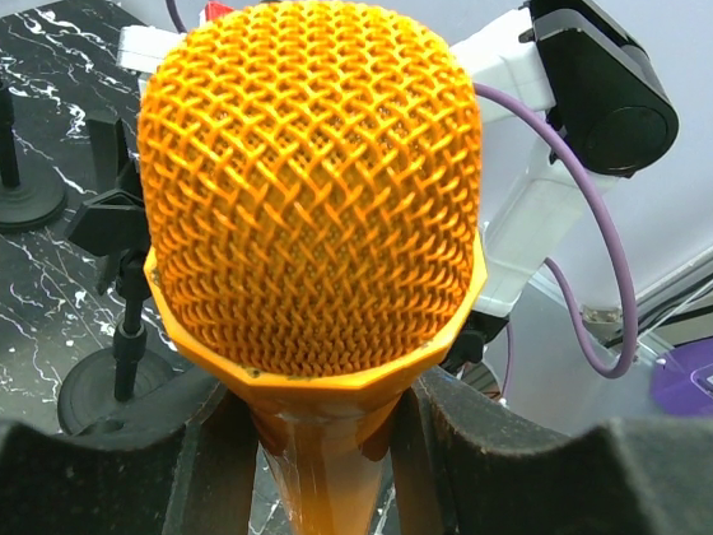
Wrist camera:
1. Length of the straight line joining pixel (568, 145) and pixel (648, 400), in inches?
About 23.2 inches apart.
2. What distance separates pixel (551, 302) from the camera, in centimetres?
About 82.4 centimetres.
